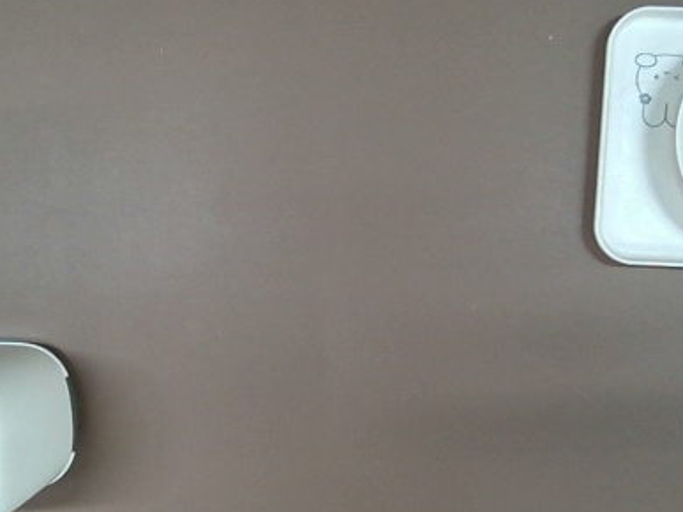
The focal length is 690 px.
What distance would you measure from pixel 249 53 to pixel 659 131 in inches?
14.41

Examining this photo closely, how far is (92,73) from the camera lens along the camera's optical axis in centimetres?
61.5

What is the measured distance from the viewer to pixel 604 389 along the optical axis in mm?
625

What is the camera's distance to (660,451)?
62.5 cm

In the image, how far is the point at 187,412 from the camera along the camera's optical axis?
612 mm

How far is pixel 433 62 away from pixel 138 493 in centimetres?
47.4

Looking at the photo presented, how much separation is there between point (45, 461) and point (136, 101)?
325mm

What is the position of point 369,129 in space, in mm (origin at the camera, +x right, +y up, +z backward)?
(24, 111, -623)

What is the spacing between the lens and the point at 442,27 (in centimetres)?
62.7

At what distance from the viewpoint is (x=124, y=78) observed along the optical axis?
2.022 feet

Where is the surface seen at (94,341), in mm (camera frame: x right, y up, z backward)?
(-228, -79, -610)

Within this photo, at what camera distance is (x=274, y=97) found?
0.621 metres

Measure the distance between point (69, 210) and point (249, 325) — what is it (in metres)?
0.196

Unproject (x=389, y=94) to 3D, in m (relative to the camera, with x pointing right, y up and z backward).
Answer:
(0.041, 0.142, -0.624)

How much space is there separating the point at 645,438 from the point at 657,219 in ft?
0.642

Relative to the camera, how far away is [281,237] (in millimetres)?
618

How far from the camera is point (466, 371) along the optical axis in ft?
2.039

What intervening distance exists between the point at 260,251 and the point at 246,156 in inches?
3.40
